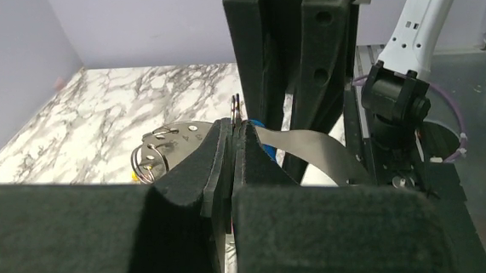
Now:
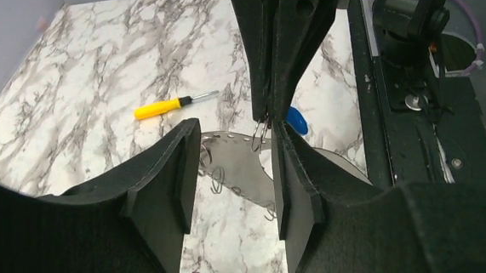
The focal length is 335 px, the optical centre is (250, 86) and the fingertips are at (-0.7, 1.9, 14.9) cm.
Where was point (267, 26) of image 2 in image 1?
[267, 92]
